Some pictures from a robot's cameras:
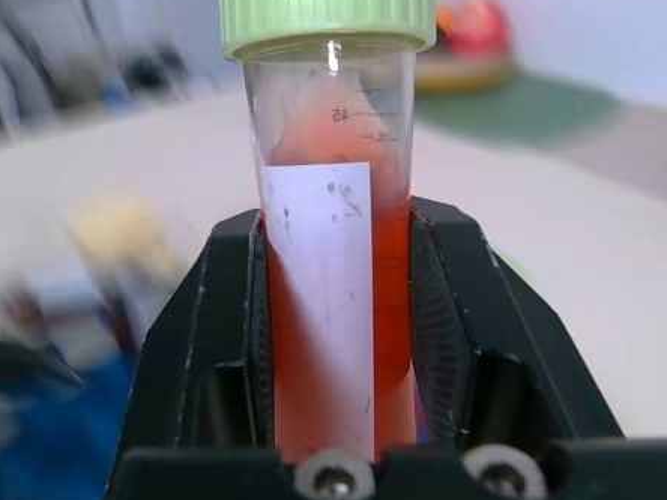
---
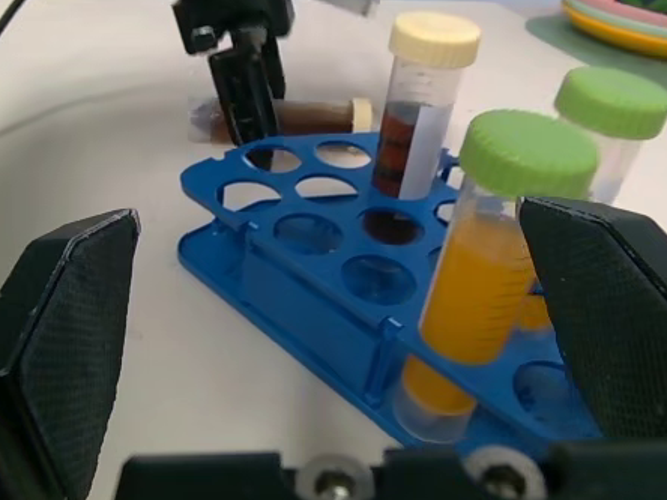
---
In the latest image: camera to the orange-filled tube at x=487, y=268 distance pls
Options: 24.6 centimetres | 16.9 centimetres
16.9 centimetres

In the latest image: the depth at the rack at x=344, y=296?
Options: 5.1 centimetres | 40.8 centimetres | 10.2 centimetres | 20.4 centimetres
20.4 centimetres

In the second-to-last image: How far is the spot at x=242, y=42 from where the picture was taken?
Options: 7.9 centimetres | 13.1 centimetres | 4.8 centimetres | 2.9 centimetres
7.9 centimetres

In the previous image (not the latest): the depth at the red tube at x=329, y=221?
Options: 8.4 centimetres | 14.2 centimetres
8.4 centimetres

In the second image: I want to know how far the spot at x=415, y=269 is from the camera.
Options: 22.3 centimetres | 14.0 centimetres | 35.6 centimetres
22.3 centimetres

